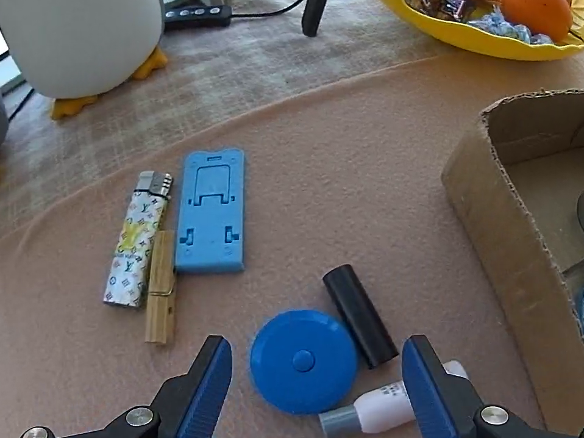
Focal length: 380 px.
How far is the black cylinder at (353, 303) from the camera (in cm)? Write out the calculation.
True span ≈ 5.1 cm
Opposite edges: (334, 268), (385, 362)
Span in the image = √((385 - 334)² + (362 - 268)²) = 107 px
Distance = focal length · true span / span in the image = 380 · 5.1 / 107 = 18.1 cm
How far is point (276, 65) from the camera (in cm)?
26.0
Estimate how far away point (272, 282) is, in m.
0.193
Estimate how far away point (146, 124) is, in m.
0.234
